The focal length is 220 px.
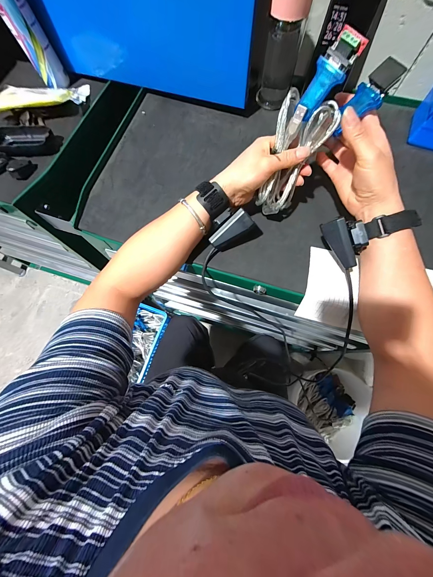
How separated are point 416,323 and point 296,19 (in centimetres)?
48.0

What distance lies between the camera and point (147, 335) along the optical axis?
0.991m

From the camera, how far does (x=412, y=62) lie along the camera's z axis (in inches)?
16.24

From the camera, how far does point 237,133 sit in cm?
45.0

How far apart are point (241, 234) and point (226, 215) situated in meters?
0.036

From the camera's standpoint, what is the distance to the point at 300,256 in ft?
1.184

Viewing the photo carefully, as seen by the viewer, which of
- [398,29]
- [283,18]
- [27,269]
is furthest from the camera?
[27,269]

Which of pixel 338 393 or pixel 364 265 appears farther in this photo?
pixel 338 393

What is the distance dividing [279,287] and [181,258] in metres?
0.158

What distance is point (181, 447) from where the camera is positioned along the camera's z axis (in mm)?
208

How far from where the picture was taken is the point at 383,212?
0.922 feet

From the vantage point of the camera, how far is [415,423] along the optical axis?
229mm

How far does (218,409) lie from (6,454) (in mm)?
192

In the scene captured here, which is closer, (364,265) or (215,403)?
(215,403)

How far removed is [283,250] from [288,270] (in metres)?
0.036

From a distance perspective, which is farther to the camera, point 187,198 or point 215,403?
point 187,198

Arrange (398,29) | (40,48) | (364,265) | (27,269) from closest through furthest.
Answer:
(364,265), (398,29), (40,48), (27,269)

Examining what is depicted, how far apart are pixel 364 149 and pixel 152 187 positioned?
0.318 metres

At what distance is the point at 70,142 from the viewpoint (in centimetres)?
43.3

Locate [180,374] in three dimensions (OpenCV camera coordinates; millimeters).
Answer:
(-51, 124, 320)

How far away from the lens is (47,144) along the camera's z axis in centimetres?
41.7

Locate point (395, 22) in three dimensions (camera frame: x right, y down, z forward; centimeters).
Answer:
(30.5, -45.4, 38.0)

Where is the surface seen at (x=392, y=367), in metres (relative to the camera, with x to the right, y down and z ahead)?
(0.222, 0.100, 0.281)
